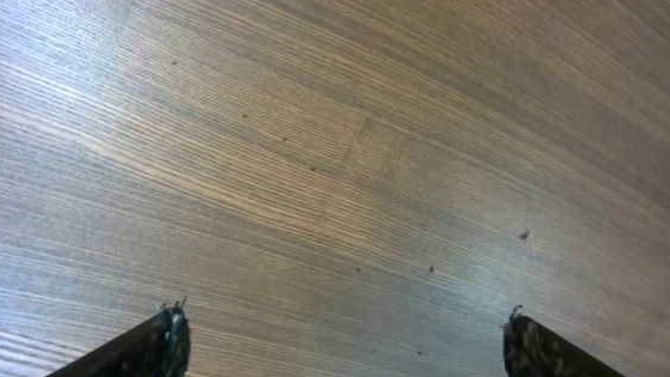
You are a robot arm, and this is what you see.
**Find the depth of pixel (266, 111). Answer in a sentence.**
It's about 27.2 cm away.

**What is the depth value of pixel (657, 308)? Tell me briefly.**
38.0 cm.

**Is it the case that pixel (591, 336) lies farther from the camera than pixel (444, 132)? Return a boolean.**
true

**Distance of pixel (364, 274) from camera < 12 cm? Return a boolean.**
false

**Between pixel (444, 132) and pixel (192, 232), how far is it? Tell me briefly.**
Somewhere around 20.2 cm.

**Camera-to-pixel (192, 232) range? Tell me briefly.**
Looks like 27.0 cm.

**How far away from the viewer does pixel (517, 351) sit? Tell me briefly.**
8.9 cm from the camera.

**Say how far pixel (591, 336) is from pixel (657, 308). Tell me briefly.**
About 8.6 cm.

